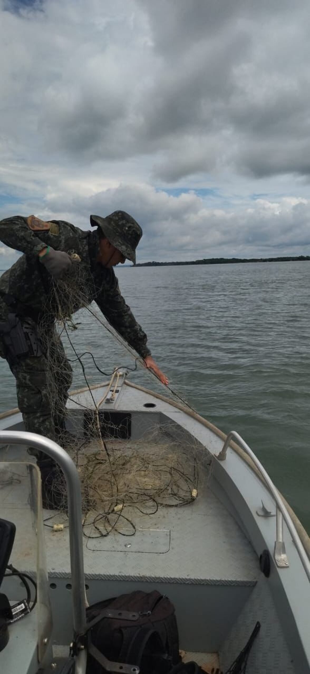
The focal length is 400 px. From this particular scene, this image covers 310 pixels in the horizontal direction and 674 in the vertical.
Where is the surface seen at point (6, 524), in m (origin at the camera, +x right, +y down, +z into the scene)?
(-0.39, 0.50, 1.07)

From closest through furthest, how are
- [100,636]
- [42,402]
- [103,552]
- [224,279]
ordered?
[100,636] < [103,552] < [42,402] < [224,279]

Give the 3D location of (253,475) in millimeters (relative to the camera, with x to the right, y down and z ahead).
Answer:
(627, 883, 2574)

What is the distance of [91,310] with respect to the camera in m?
2.93

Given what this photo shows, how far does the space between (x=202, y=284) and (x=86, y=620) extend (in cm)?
4000

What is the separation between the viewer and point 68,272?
2.41 m

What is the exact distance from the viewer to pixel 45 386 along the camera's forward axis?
8.77 ft

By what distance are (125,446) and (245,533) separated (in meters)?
1.37

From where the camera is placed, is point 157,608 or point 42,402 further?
point 42,402

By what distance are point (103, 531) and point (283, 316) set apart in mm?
16117

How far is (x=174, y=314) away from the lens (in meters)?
19.4

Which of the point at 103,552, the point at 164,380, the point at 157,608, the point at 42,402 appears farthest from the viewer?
the point at 164,380

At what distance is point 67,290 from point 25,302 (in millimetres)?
322

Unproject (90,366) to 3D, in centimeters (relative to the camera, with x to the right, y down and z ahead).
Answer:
(-141, 65, 881)

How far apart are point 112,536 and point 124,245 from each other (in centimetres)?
178

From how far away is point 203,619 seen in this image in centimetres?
204

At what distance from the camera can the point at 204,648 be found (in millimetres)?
2082

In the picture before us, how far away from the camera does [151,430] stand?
380cm

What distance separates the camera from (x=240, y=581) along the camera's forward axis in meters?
1.96

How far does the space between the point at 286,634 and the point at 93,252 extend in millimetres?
2273

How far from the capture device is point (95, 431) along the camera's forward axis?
3.41 metres

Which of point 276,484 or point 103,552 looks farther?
point 276,484

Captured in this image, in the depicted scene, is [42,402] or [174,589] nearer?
[174,589]
